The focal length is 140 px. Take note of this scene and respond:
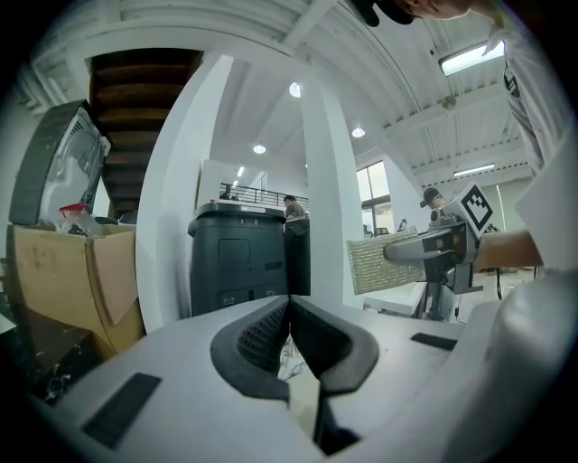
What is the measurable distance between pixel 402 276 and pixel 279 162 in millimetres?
5964

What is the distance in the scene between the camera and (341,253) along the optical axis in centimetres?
64.0

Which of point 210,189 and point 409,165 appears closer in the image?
point 210,189

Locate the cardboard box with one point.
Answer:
[73,270]

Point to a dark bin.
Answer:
(239, 263)

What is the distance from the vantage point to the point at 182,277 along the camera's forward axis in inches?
33.66

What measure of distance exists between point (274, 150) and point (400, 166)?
420.0 cm

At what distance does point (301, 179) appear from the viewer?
586.8cm

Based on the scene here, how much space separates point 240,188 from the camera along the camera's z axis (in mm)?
5509

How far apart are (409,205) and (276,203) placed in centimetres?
537.5

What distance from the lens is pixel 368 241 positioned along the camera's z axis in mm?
210

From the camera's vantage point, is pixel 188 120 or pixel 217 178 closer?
pixel 188 120

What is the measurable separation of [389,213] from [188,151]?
627.0cm

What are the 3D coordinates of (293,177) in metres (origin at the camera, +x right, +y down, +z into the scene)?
(0.222, -2.227, 5.733)

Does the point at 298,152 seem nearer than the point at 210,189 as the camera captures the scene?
No

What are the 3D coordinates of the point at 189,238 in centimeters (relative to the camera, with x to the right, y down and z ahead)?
(-97.8, 9.5, 116.6)

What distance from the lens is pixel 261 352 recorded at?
71 millimetres

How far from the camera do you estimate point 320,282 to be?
2.481ft

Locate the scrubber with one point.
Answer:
[384, 267]

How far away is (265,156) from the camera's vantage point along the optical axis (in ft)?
16.751
